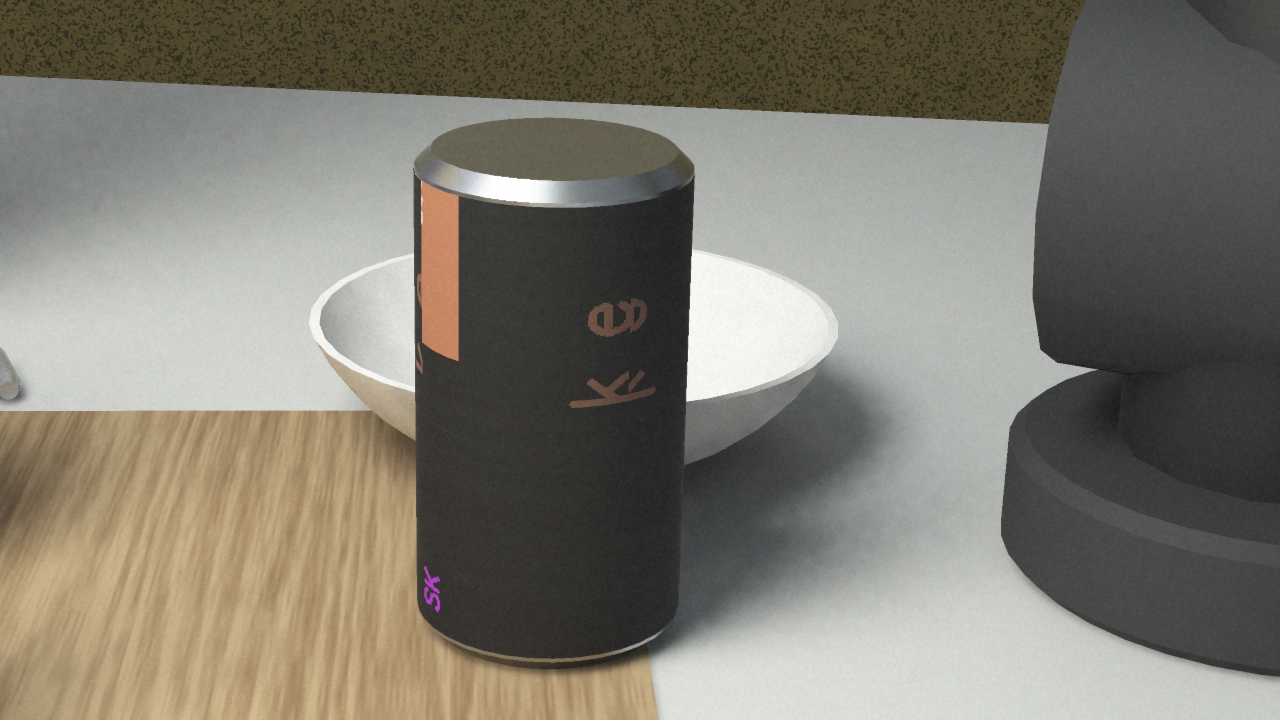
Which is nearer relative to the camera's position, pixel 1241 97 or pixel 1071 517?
pixel 1241 97

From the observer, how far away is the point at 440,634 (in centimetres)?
52.9

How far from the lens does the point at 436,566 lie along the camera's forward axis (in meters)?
0.524

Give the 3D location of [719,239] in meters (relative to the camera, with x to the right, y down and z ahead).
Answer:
(0.032, -0.048, 0.862)

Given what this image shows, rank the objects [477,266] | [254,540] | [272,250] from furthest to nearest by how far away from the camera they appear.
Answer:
1. [272,250]
2. [254,540]
3. [477,266]

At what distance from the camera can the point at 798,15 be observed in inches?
124.17

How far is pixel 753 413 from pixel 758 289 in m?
0.098

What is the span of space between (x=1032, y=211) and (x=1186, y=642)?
403 mm

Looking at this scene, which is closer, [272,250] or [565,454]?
[565,454]

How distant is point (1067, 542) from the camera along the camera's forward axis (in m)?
0.552

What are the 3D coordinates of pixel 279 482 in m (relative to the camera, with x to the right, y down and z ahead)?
(-0.104, 0.035, 0.623)

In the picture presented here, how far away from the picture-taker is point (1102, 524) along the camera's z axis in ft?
1.773

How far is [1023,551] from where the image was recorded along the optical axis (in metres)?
0.572

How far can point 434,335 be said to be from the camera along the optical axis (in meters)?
0.503

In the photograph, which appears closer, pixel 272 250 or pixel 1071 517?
pixel 1071 517

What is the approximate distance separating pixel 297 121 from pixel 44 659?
21.03 inches

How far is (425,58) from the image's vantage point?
319.2 cm

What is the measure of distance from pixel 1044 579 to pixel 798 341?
0.435 feet

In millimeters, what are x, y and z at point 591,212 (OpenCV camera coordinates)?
(-11, -33, 480)

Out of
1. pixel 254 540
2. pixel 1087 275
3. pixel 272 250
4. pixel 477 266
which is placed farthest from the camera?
pixel 272 250

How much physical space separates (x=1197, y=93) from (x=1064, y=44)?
2.712 meters

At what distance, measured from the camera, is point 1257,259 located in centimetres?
51.4

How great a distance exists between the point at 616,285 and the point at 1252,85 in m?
0.161
